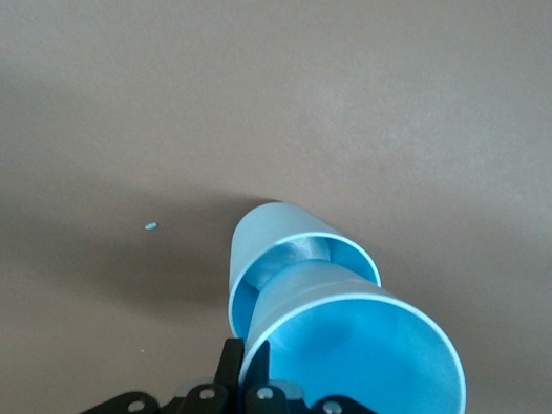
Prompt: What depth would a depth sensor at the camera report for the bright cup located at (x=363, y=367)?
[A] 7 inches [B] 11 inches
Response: A

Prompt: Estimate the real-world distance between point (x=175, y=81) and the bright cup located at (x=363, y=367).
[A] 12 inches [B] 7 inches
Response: B

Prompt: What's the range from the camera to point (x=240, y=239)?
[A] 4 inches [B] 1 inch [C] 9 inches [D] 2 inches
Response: C

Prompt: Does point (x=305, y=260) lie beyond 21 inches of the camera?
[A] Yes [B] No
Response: B

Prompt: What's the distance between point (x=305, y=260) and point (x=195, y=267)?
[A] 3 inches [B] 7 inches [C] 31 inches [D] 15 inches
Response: A

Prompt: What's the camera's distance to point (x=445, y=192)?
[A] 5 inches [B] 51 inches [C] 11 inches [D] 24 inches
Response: C

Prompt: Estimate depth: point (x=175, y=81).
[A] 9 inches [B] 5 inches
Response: A

